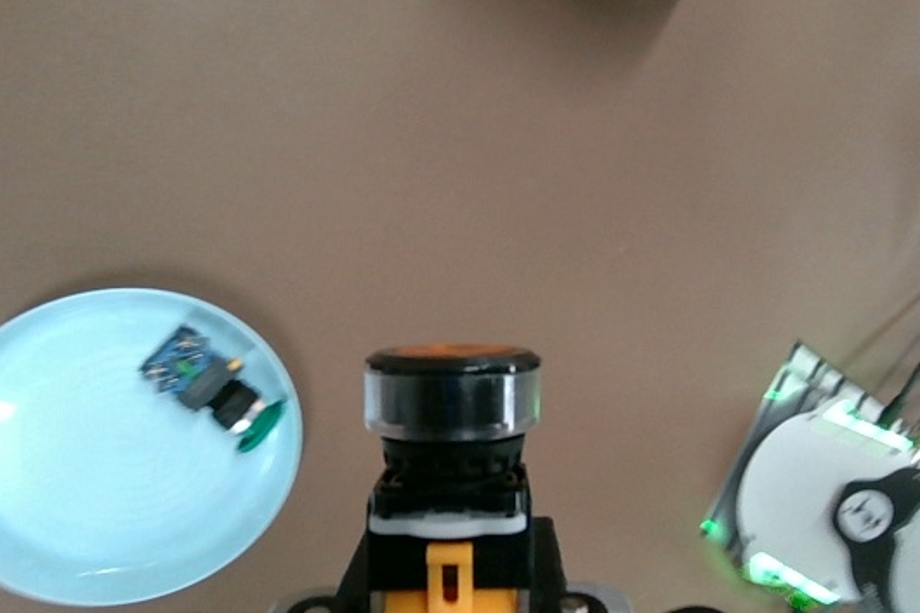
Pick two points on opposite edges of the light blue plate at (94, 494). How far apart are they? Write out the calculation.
Real size ≈ 18.3 cm
Opposite edges: (122, 289), (122, 603)
Size in pixels = 603 - 289 = 314 px
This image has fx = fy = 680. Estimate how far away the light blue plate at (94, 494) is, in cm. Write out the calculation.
Distance = focal length · real size / size in pixels = 680 · 18.3 / 314 = 39.6 cm
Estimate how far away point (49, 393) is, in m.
0.368
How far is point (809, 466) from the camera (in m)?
0.583
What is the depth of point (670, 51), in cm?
50.7
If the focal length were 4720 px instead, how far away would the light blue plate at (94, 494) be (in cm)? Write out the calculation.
Distance = focal length · real size / size in pixels = 4720 · 18.3 / 314 = 275.1 cm
